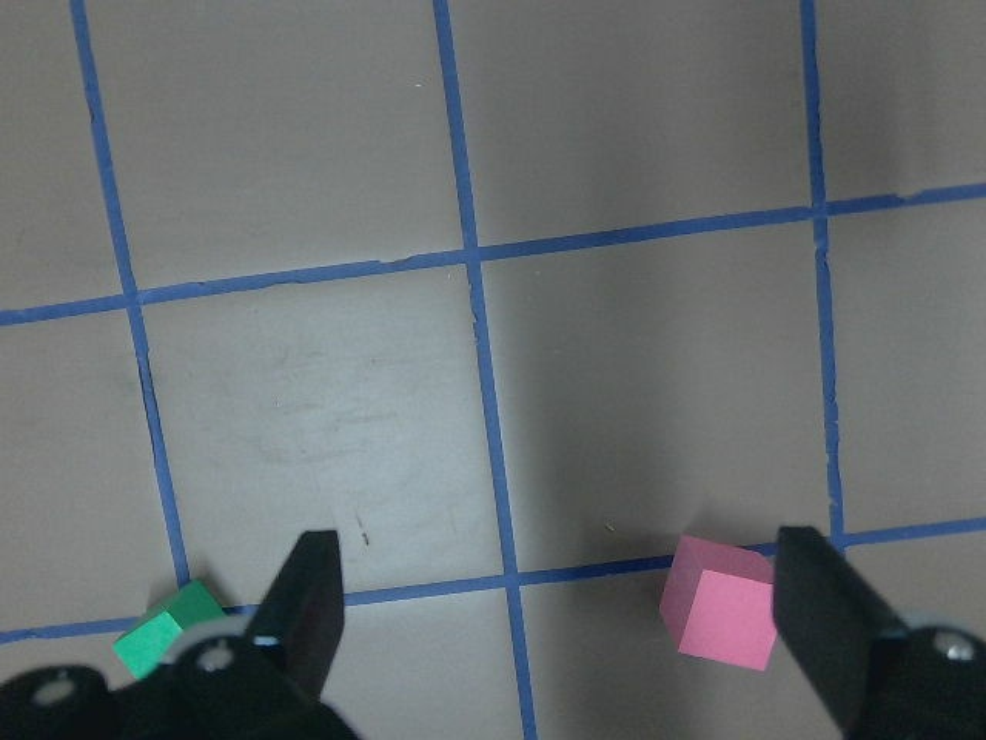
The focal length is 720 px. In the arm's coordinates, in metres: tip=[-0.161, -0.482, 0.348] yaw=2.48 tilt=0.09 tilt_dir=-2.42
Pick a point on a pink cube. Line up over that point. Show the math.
Pink cube: pixel (720, 585)
Where the gripper would land: (525, 365)
Offset right in the picture ≈ 0.124 m
Offset up in the picture ≈ -0.138 m
Picture right, in the arm's axes = (cos(yaw), sin(yaw)) = (cos(2.48), sin(2.48)) = (-0.789, 0.614)
Picture up, in the arm's axes = (-sin(yaw), cos(yaw)) = (-0.614, -0.789)
Move = offset right × picture right + offset up × picture up = 0.124 × (-0.789, 0.614) + (-0.138) × (-0.614, -0.789) = (-0.013, 0.185) m
Goal = tip + move = (-0.161, -0.482) + (-0.013, 0.185) = (-0.174, -0.297) m
Distance to move = √((-0.013)² + 0.185²) = 0.185 m
Lined up to begin with (within 0.02 m)? 0.185 ≥ 0.02, so no
